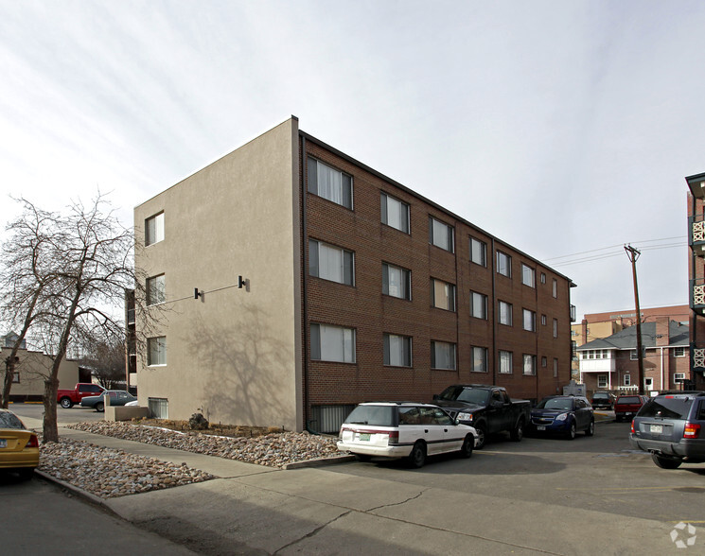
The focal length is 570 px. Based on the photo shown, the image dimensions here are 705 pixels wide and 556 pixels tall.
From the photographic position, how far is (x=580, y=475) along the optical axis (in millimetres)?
11734

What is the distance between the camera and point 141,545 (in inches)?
272

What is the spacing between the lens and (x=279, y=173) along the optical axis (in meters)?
18.0

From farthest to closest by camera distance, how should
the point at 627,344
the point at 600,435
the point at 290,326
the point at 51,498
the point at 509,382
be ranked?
1. the point at 627,344
2. the point at 509,382
3. the point at 600,435
4. the point at 290,326
5. the point at 51,498

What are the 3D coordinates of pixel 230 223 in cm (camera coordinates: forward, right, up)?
(1989, -428, 191)

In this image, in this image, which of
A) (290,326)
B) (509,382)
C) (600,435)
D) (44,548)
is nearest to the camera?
(44,548)

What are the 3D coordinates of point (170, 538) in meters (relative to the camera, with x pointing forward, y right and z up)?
(7.34, -2.35, -3.37)

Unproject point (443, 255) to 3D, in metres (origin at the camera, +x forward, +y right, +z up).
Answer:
(26.05, 4.17, 1.02)

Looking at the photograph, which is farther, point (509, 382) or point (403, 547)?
point (509, 382)

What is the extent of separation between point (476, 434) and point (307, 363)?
529 centimetres

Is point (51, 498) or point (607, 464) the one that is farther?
point (607, 464)

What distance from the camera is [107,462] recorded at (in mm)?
12117

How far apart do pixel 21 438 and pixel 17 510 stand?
2225mm

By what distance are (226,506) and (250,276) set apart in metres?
10.7

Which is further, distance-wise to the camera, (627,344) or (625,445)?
(627,344)

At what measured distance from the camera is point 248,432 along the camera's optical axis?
1691 cm

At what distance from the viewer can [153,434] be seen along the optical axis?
1780cm

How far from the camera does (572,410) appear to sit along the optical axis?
2092 centimetres

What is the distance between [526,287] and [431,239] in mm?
13418

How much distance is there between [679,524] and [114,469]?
32.5 feet

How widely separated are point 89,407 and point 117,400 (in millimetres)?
5539

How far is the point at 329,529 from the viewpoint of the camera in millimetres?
7449

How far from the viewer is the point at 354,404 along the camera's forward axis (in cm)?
1900
